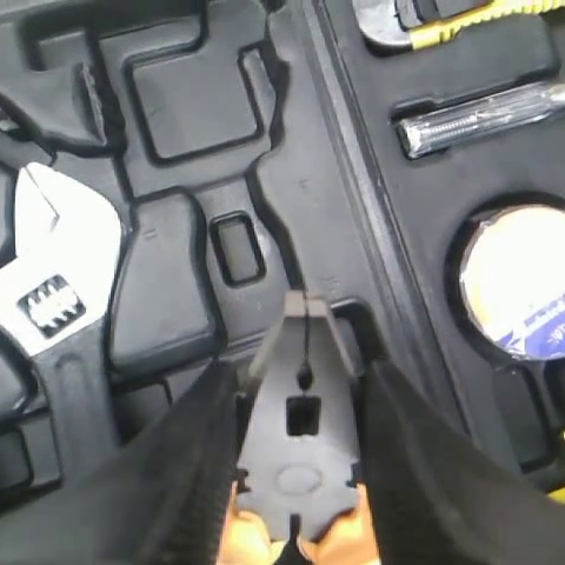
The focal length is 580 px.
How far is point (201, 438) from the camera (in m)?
0.084
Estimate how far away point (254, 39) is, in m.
0.221
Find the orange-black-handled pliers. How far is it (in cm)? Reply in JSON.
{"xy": [301, 439], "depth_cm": 10.9}
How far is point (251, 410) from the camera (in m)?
0.108
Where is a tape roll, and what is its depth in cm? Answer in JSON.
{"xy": [537, 284], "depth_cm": 19.3}
